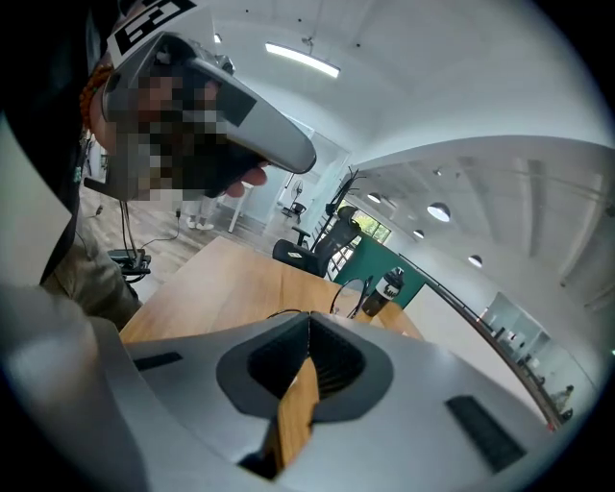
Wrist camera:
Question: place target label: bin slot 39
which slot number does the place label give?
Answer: Slot 39

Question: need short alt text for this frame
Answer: Fisheye gripper view in a bright office

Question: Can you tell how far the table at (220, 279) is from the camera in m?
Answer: 0.33 m

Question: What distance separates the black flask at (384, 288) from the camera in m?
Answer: 0.48 m

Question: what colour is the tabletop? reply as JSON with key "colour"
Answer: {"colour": "light brown"}

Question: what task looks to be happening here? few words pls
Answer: Gripping a thin wooden-looking piece

